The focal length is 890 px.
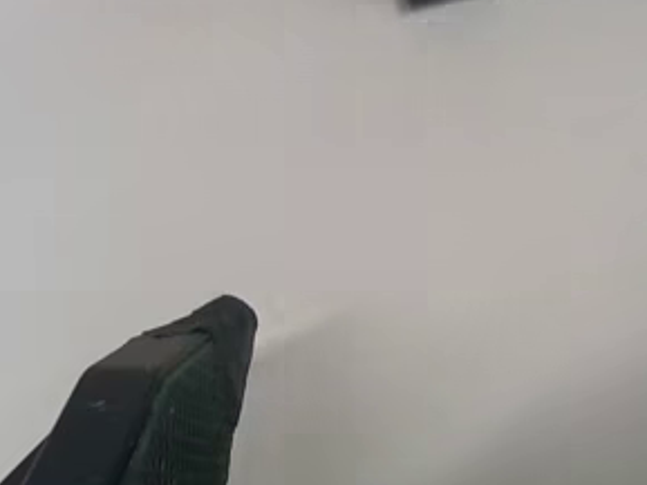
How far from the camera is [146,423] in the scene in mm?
71

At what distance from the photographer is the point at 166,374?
77 millimetres

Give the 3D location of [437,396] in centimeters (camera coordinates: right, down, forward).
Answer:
(1.4, 1.8, 10.3)

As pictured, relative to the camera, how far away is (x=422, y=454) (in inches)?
3.90

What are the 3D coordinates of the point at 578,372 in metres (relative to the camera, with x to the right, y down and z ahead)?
(0.030, 0.015, 0.102)

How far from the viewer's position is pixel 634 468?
94mm

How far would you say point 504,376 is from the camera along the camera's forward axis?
0.104m

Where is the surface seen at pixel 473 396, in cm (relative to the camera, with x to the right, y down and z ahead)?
(1.8, 1.8, 10.3)

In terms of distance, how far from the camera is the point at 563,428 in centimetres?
9.9

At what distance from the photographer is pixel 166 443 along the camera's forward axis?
0.244ft

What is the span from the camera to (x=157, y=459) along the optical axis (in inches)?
2.85

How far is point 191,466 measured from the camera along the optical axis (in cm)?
8.0
